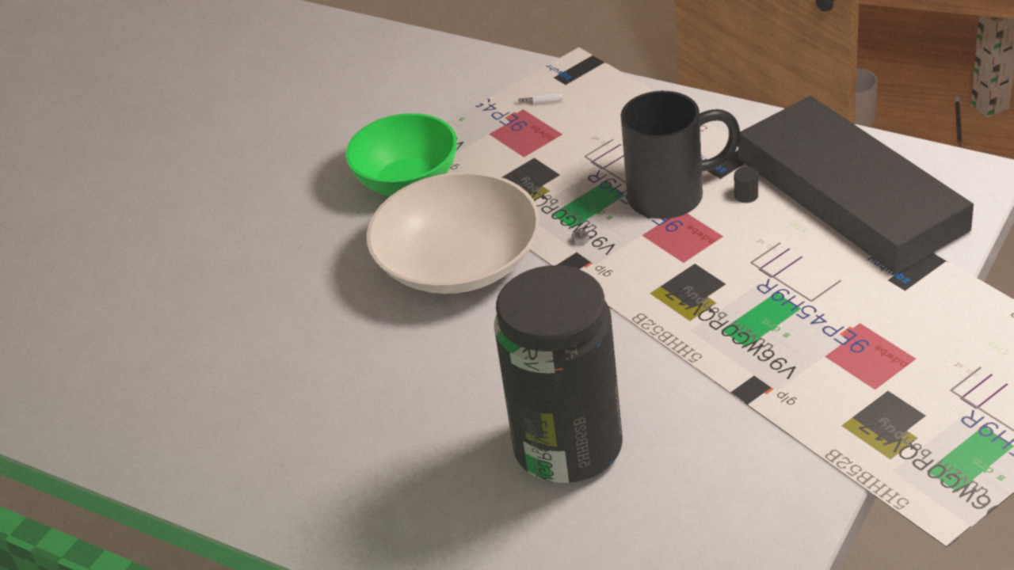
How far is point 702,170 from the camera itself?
1.46 metres

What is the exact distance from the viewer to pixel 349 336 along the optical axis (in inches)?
54.66

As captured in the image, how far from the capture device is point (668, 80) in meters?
3.00

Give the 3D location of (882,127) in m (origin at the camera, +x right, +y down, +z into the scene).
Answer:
(0.622, -0.261, 2.823)

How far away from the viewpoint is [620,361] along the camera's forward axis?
4.375 feet

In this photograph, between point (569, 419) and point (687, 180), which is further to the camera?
point (687, 180)

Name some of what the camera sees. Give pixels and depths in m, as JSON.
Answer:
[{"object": "jar", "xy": [558, 373], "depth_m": 1.163}, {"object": "box", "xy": [855, 184], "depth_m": 1.412}]

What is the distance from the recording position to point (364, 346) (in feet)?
4.52

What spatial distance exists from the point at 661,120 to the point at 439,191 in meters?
0.20

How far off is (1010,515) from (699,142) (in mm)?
1016

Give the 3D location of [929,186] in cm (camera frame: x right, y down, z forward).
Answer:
(34.6, -8.1, 140.0)

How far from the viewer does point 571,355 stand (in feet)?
3.79

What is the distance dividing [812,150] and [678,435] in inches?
12.53

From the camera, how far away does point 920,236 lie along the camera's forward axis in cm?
136.1

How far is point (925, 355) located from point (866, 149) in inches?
8.77

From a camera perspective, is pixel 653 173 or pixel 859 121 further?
pixel 859 121

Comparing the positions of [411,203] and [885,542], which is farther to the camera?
[885,542]

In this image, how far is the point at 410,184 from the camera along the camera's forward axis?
4.840 feet
